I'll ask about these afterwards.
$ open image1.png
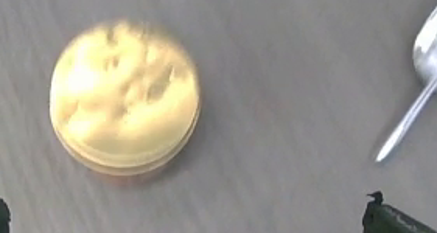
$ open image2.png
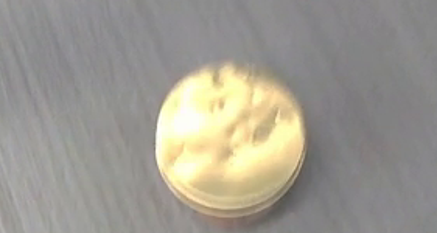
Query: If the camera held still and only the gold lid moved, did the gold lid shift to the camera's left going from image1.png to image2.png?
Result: no
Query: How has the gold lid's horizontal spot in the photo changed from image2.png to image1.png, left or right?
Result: left
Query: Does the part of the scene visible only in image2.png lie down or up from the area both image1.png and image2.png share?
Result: up
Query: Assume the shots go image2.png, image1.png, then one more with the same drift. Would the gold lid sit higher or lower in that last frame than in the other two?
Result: higher
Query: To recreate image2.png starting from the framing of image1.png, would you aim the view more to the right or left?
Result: left
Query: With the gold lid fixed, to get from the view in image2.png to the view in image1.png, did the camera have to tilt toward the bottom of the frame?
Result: yes
